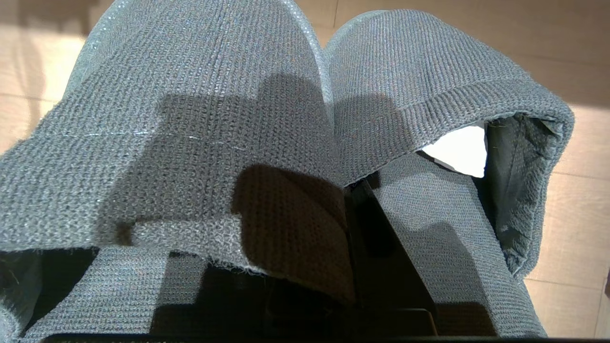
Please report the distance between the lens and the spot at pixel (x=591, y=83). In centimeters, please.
About 51.9 cm.
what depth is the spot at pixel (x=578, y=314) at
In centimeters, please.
About 54.3 cm.
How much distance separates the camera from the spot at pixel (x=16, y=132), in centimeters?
About 54.6 cm.
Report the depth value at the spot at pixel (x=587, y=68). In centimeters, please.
About 51.8 cm.
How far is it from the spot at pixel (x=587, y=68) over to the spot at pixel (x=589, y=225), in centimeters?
About 27.1 cm.
